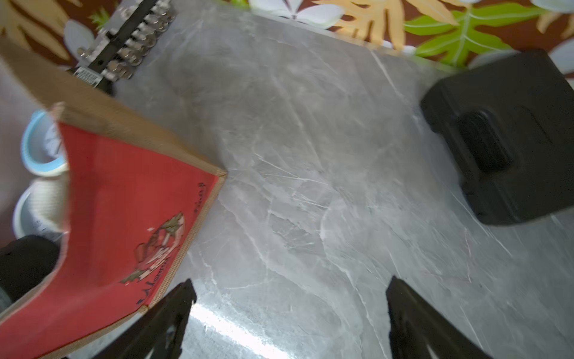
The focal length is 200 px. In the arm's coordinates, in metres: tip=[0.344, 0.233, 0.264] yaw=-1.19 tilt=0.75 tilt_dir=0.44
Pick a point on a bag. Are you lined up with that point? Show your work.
Bag: pixel (125, 192)
Where the gripper would land, going straight down: (295, 256)
Error right in the image ≈ -0.157 m
Error up in the image ≈ 0.063 m
Image right, in the arm's axes = (cos(yaw), sin(yaw)) = (cos(-1.19), sin(-1.19)) = (0.372, -0.928)
Image up, in the arm's axes = (-sin(yaw), cos(yaw)) = (0.928, 0.372)
Move = error right × image right + error up × image up = -0.157 × (0.372, -0.928) + 0.063 × (0.928, 0.372) = (0.000, 0.169) m
Target = tip + move = (0.344, 0.233) + (0.000, 0.169) = (0.344, 0.402) m
Distance to move = √(0.000² + 0.169²) = 0.169 m
Lined up (within 0.02 m)? 0.169 ≥ 0.02, so no
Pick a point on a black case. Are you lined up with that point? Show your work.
Black case: pixel (502, 140)
Where the gripper would land, going straight down: (295, 256)
Error right in the image ≈ 0.312 m
Error up in the image ≈ 0.158 m
Image right, in the arm's axes = (cos(yaw), sin(yaw)) = (cos(-1.19), sin(-1.19)) = (0.372, -0.928)
Image up, in the arm's axes = (-sin(yaw), cos(yaw)) = (0.928, 0.372)
Move = error right × image right + error up × image up = 0.312 × (0.372, -0.928) + 0.158 × (0.928, 0.372) = (0.263, -0.231) m
Target = tip + move = (0.344, 0.233) + (0.263, -0.231) = (0.607, 0.002) m
Distance to move = √(0.263² + (-0.231)²) = 0.350 m
Lined up (within 0.02 m)? 0.350 ≥ 0.02, so no
